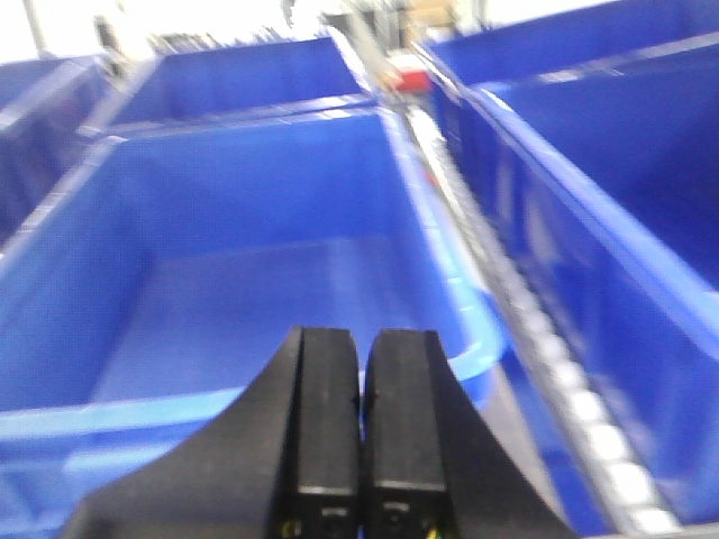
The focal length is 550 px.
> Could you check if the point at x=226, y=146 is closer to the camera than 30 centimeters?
No.
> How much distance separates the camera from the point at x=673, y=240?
~64 centimeters.
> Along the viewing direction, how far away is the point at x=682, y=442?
~32 centimeters.
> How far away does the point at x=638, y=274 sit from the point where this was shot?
~32 centimeters.
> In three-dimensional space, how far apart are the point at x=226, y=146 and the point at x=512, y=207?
~32 centimeters.
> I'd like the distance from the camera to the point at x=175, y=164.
~62 centimeters.
